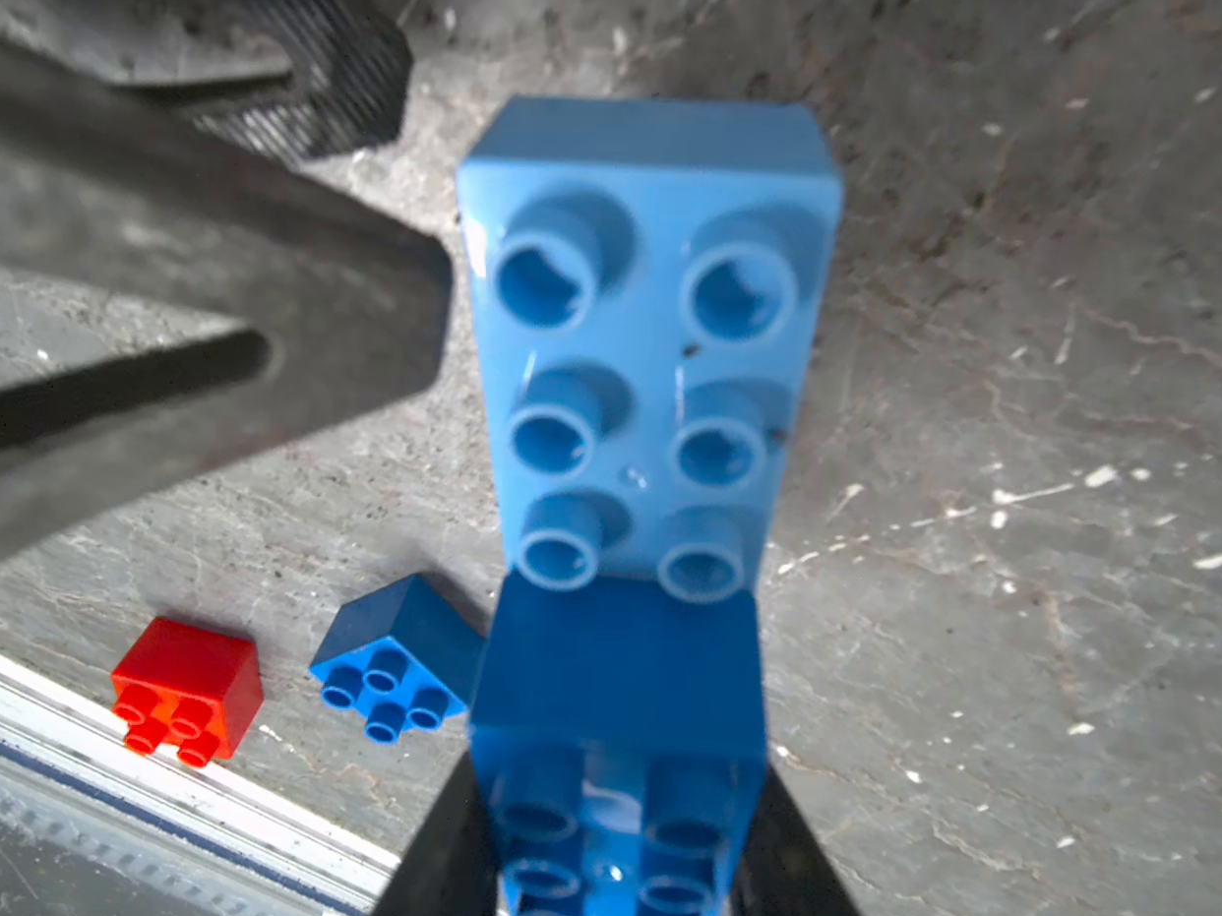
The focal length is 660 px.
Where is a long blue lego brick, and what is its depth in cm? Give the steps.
Pixel: (649, 216)
Edge pixels: (477, 345), (808, 355)
Apparent size = √((808 - 477)² + (355 - 345)²) = 331 px
Actual size ≈ 3.4 cm
Depth = focal length × actual size / apparent size = 660 × 3.4 / 331 = 6.8 cm
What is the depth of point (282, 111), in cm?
9.3
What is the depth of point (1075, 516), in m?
0.14
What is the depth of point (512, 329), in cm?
6.7
